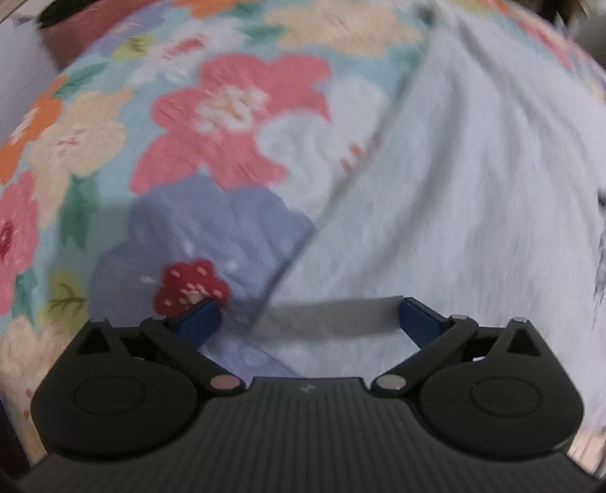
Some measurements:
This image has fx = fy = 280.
Question: how far apart the floral quilt at pixel <227, 106> and the grey T-shirt at pixel <454, 182>
Answer: 18 cm.

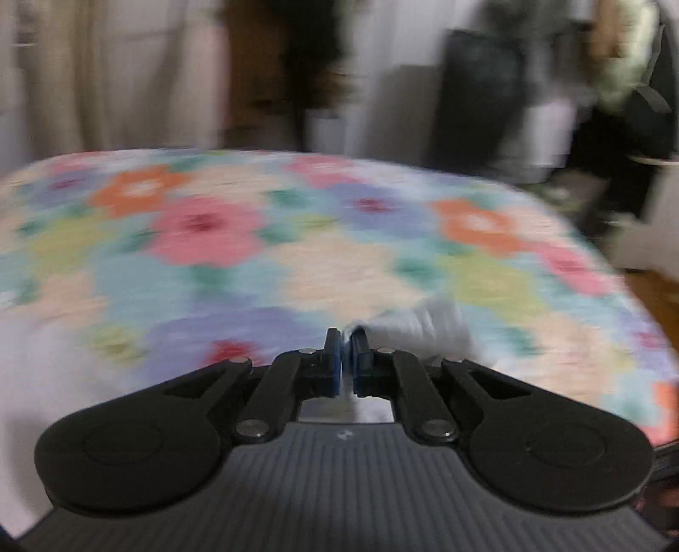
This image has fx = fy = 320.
Question: how far apart the spot at pixel <221, 269> and the flowered quilt at pixel <255, 255>
Answer: 4 cm.

